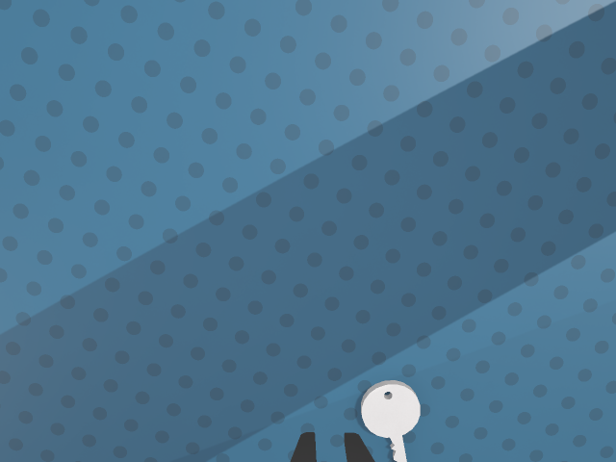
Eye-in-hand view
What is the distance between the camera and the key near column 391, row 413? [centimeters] 20.9 centimeters
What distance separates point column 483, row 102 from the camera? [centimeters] 18.6 centimeters
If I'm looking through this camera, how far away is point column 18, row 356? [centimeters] 20.4 centimeters
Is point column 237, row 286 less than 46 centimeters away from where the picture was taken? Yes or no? yes
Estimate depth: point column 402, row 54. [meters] 0.182 meters
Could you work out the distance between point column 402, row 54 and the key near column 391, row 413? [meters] 0.161 meters
